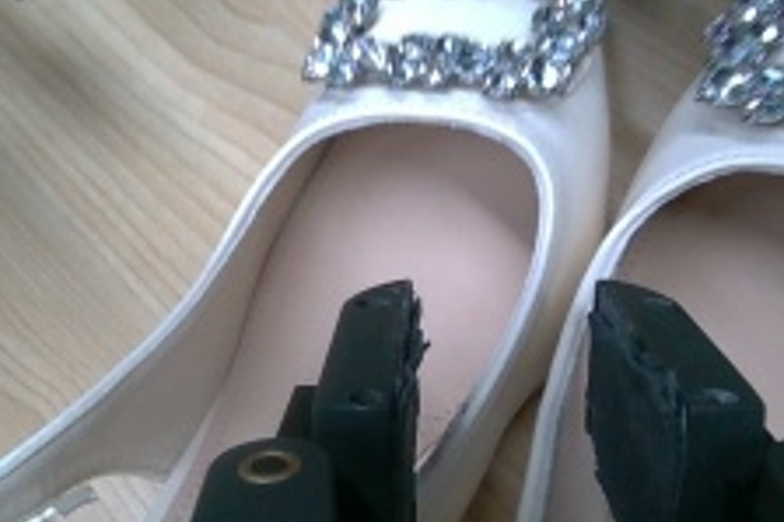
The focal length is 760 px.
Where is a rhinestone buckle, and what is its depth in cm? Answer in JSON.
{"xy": [530, 68], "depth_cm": 13.4}
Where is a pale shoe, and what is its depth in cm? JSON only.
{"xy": [432, 183], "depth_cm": 16.4}
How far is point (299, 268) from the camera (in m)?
0.162
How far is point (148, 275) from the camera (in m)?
0.202
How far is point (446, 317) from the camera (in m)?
0.166
